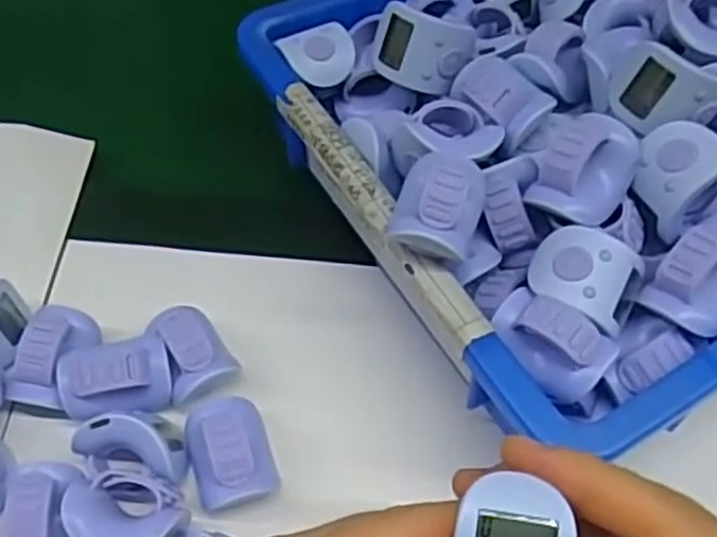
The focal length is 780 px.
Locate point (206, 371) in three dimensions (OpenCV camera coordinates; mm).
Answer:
(-59, 40, 300)

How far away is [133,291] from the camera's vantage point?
85.1 centimetres

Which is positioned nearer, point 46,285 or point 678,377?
point 678,377

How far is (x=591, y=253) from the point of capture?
0.906ft

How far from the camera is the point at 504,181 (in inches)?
11.71

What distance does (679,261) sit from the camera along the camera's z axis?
0.271 meters

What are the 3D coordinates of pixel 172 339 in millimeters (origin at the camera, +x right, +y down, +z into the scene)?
(-72, 28, 302)

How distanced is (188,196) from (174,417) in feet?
4.656

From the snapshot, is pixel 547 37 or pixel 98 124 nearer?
pixel 547 37

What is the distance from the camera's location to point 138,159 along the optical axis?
1637 mm

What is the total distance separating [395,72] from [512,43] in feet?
0.173

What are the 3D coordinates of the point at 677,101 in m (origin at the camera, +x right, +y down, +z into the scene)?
(0.117, -0.061, 0.292)

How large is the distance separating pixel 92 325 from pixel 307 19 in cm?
16.8

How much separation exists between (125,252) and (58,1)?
0.801 m

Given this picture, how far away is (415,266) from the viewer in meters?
0.281

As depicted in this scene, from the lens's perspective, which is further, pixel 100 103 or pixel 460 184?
pixel 100 103

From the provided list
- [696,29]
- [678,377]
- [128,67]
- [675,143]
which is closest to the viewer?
[678,377]

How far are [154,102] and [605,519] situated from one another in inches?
60.15

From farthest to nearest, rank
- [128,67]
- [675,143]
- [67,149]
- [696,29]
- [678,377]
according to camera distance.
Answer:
[128,67] → [67,149] → [696,29] → [675,143] → [678,377]

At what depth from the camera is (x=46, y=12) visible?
142.3cm

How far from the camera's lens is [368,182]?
30.2 centimetres

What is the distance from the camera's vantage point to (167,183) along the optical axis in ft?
5.439

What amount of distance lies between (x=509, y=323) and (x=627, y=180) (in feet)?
0.236
